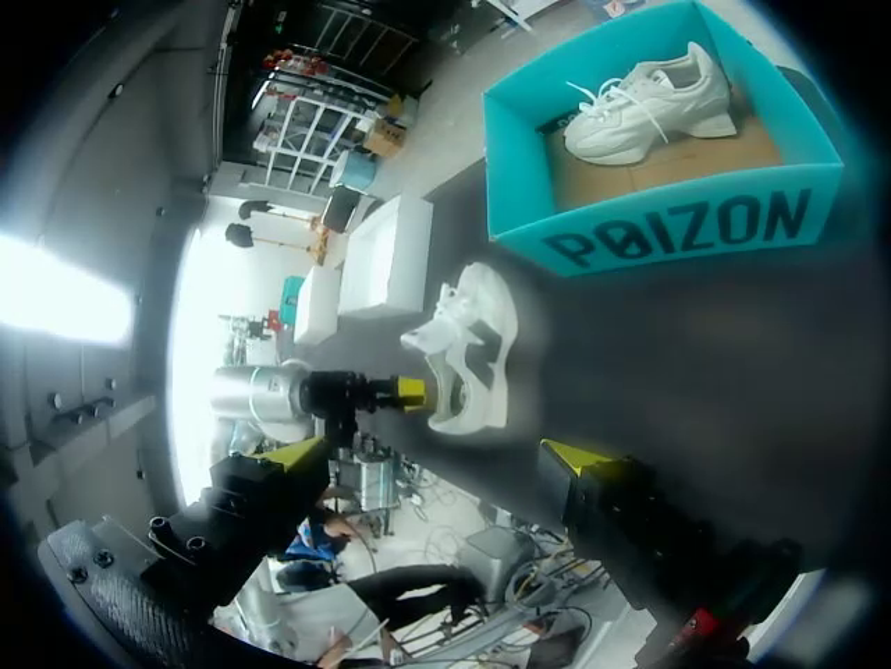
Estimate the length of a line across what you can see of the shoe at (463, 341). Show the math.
Real size ~ 25.3 cm
Edge pixels: (445, 284), (492, 427)
Size in the image = sqrt((492 - 445)**2 + (427 - 284)**2) = 151 px
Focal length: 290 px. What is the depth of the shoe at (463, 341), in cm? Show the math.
Distance from the camera = focal length * real size / size in the image = 290 * 25.3 / 151 = 48.6 cm
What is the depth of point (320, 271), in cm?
127.0
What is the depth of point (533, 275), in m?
0.450
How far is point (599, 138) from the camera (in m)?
0.283
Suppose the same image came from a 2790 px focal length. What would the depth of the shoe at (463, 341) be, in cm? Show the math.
Distance from the camera = focal length * real size / size in the image = 2790 * 25.3 / 151 = 467.5 cm
